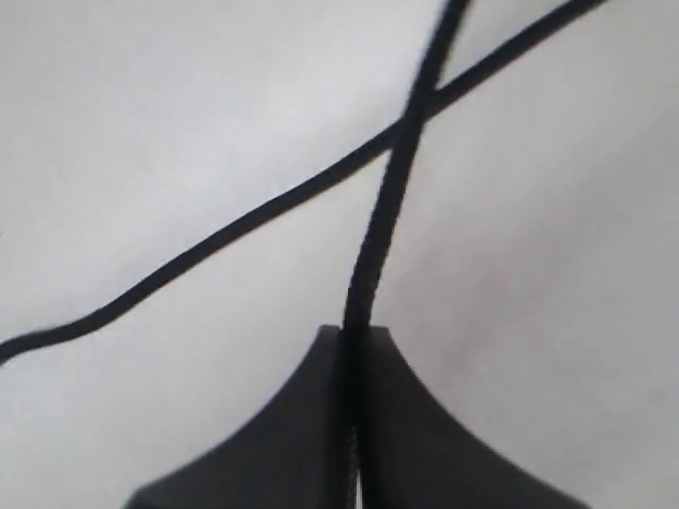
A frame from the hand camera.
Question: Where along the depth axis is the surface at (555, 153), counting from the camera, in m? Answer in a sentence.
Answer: The surface at (555, 153) appears at a camera distance of 0.199 m.

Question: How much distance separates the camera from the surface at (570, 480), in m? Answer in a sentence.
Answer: The distance from the camera to the surface at (570, 480) is 0.220 m.

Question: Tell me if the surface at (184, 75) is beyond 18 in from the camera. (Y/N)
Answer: N.

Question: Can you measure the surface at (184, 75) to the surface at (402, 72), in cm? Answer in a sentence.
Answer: The actual distance between the surface at (184, 75) and the surface at (402, 72) is close to 8.4 cm.

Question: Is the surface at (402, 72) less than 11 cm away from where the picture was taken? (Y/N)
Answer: N.

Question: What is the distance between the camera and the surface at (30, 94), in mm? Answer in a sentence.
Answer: From the viewpoint of this photo, the surface at (30, 94) is 210 mm away.

